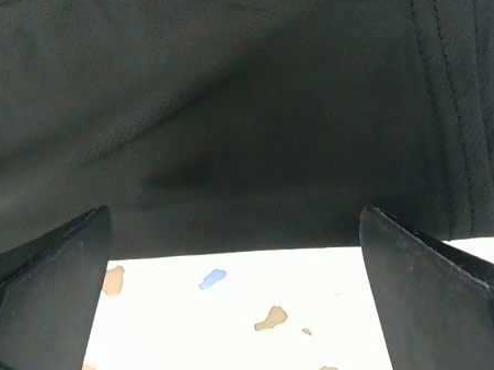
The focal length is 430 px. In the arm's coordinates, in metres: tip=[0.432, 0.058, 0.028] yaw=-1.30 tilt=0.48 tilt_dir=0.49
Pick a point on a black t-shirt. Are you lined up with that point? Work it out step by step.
Black t-shirt: at (231, 71)
Going straight down, the gripper lands at: (240, 196)
Gap right in the picture ~ -0.002 m
Gap up in the picture ~ 0.048 m
Picture right, in the arm's axes = (cos(yaw), sin(yaw)) = (cos(-1.30), sin(-1.30)) = (0.267, -0.964)
Picture up, in the arm's axes = (-sin(yaw), cos(yaw)) = (0.964, 0.267)
Move = gap right * picture right + gap up * picture up = -0.002 * (0.267, -0.964) + 0.048 * (0.964, 0.267) = (0.046, 0.015) m
Target = tip + move = (0.432, 0.058) + (0.046, 0.015) = (0.478, 0.073) m
Length of the move = sqrt(0.046**2 + 0.015**2) = 0.048 m
Lined up (within 0.02 m)? 0.048 >= 0.02, so no
